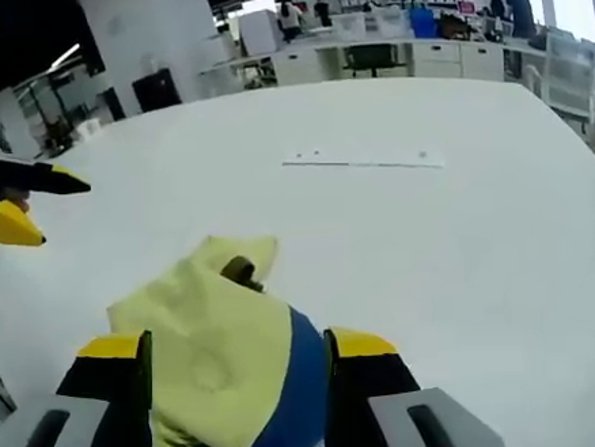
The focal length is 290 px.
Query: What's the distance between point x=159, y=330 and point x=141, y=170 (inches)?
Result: Around 22.2 in, point to point.
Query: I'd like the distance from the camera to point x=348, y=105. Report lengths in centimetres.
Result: Its depth is about 70.4 cm.
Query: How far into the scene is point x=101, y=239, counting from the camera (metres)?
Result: 0.432 m from the camera.
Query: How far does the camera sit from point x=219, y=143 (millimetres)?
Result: It's roughly 664 mm from the lens.
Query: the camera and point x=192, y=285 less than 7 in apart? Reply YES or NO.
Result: NO
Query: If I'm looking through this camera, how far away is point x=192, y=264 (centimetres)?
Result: Point x=192, y=264 sits about 24.6 cm away.
